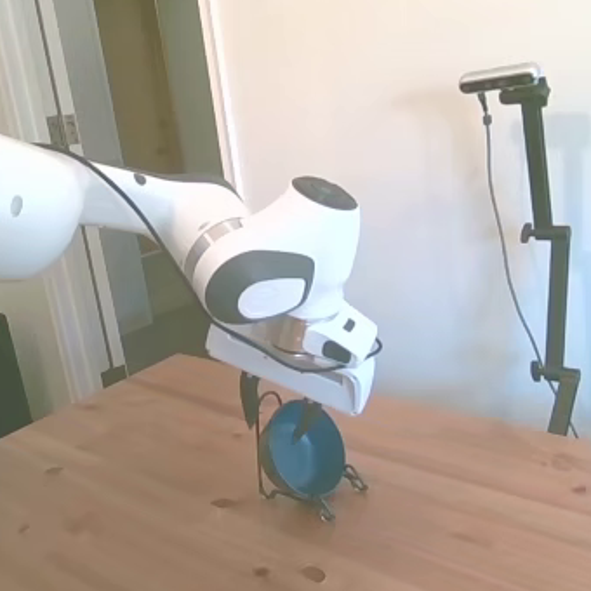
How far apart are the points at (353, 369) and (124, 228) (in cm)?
27.8
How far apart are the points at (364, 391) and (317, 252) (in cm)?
17.8
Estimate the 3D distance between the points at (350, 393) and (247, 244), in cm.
23.1
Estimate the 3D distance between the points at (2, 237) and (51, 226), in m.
0.035
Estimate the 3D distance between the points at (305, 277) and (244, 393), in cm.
24.5
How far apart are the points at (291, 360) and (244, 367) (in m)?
0.064
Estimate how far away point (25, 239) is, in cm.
48.1
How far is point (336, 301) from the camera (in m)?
0.715
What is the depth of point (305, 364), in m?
0.765
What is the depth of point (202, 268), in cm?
62.7
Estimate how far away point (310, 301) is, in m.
0.695
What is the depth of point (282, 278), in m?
0.630
